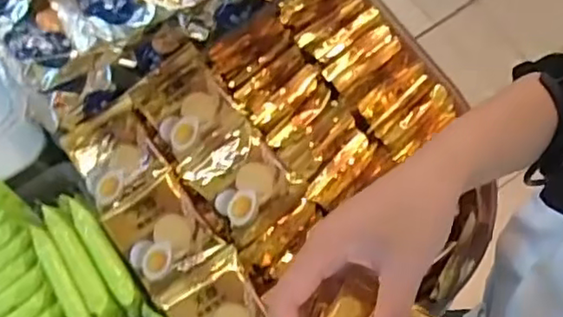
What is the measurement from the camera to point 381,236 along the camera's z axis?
31.8cm

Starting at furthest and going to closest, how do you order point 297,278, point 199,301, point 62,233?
point 62,233
point 199,301
point 297,278

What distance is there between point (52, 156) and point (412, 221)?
0.375 m

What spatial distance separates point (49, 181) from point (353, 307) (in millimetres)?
350

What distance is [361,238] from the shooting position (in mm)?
316

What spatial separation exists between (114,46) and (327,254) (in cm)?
28.5

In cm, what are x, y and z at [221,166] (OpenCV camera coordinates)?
(-4.7, 0.7, 51.9)

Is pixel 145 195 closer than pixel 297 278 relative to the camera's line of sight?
No

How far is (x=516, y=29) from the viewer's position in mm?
1492

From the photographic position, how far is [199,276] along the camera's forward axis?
48.9 centimetres

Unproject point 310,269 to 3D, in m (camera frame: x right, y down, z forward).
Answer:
(0.015, 0.057, 0.316)

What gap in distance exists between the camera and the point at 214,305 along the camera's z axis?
0.470m

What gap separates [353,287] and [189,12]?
0.289 meters

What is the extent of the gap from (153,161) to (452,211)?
11.13 inches

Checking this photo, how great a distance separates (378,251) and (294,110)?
252 mm

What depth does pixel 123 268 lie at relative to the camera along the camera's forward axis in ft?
1.642

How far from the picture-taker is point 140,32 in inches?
20.30

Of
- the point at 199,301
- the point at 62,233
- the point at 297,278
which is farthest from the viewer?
the point at 62,233

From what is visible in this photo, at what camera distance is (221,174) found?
51.6 centimetres

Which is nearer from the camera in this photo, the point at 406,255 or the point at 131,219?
the point at 406,255

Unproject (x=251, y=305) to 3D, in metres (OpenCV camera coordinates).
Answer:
(-0.022, 0.108, 0.461)

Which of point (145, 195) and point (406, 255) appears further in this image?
point (145, 195)

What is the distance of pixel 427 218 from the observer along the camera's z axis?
326mm
